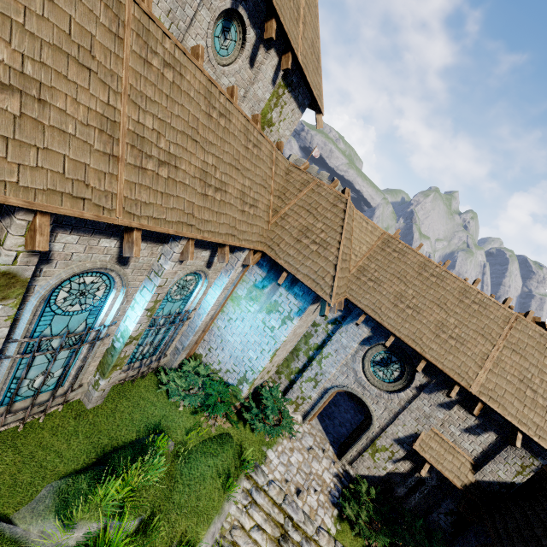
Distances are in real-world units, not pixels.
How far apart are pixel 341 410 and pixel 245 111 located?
15.3m

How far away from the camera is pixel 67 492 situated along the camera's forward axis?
5848mm

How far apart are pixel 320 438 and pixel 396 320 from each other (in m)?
6.37

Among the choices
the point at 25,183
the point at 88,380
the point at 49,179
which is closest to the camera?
the point at 25,183

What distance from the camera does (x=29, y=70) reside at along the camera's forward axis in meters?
3.39

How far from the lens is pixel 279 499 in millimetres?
9133

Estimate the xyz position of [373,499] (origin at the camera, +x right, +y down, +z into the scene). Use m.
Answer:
(3.76, 8.46, 10.23)

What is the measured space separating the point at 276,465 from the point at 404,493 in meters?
5.38

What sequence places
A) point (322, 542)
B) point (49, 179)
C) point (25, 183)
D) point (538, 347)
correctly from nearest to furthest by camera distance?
point (25, 183) → point (49, 179) → point (322, 542) → point (538, 347)

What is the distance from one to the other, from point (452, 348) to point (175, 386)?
33.8ft

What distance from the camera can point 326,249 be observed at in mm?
9523

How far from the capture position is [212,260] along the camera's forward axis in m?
8.60

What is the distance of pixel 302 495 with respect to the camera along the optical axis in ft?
31.2

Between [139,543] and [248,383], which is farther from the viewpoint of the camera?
[248,383]

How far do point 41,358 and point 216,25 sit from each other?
9.45 metres

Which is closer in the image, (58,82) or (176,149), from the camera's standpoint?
(58,82)

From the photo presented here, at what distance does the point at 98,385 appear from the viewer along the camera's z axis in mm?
7453

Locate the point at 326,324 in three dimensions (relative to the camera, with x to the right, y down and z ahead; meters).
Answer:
(2.38, 2.27, 12.20)

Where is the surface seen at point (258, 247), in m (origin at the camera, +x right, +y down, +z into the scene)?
(-0.51, -0.88, 9.23)

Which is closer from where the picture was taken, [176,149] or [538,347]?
[176,149]

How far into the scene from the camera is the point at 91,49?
406 centimetres

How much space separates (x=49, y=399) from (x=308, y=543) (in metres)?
8.79

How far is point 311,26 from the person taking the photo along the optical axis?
1060 centimetres
